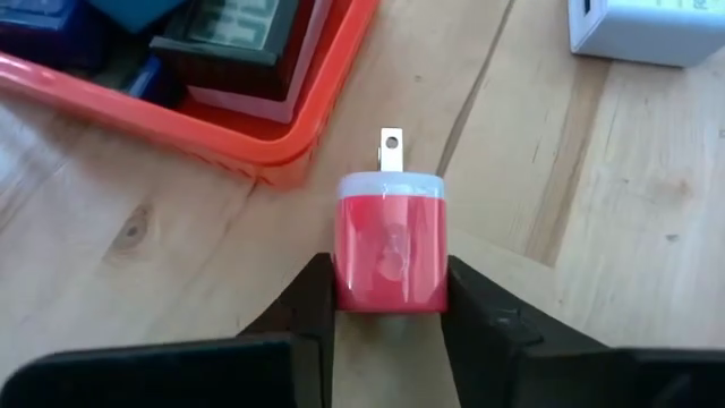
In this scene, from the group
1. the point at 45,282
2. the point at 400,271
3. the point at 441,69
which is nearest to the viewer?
the point at 400,271

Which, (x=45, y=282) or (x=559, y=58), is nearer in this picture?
(x=45, y=282)

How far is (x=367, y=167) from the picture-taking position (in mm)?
124

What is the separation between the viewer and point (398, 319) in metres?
0.110

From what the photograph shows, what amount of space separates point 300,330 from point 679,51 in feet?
0.541

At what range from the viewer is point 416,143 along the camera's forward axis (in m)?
0.128

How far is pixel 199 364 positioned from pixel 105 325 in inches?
3.73

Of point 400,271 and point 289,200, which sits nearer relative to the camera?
point 400,271

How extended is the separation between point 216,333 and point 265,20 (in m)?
0.091

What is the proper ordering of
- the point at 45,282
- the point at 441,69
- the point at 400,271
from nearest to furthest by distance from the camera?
1. the point at 400,271
2. the point at 45,282
3. the point at 441,69

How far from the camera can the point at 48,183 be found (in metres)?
0.118

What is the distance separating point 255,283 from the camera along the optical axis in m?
0.111

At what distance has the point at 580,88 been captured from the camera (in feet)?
0.451

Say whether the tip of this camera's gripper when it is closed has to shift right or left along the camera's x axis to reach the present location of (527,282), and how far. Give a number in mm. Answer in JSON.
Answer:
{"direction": "right", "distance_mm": 41}

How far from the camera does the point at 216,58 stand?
0.324 ft

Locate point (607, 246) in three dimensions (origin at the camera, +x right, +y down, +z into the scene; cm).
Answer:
(7.9, 1.3, 11.9)

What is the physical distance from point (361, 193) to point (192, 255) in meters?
0.060

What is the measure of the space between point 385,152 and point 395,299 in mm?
44

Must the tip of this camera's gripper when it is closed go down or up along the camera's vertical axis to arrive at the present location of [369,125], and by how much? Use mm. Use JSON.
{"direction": "up", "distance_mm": 48}

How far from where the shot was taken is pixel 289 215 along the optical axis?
0.118m

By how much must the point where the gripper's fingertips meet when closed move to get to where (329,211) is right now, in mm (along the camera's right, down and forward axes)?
(-22, -18, 10)

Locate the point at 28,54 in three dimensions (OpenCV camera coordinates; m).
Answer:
(-0.101, -0.046, 0.110)

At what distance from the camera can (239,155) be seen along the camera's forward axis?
6.3cm

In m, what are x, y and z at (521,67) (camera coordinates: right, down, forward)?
(0.060, -0.054, 0.139)

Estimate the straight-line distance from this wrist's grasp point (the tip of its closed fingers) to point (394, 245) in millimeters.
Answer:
22

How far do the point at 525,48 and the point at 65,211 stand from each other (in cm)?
17.2
